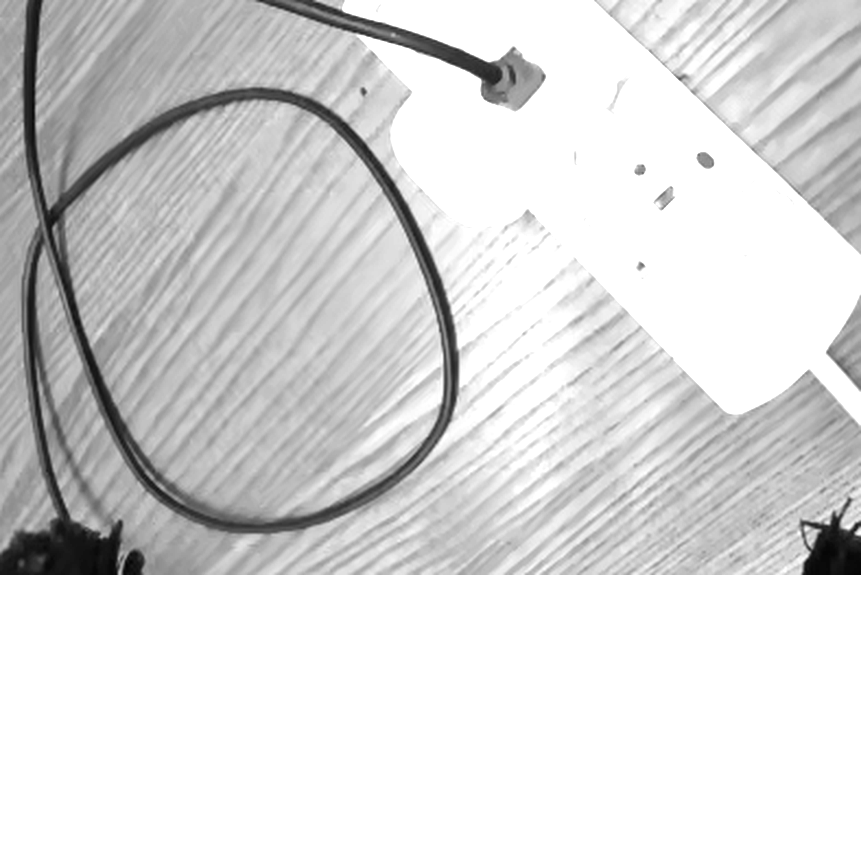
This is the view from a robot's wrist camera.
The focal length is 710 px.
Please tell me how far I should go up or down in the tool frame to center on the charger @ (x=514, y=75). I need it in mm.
Up: 46 mm

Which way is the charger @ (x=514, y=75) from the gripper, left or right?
Right

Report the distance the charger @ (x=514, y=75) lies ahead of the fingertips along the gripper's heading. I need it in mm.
About 141 mm

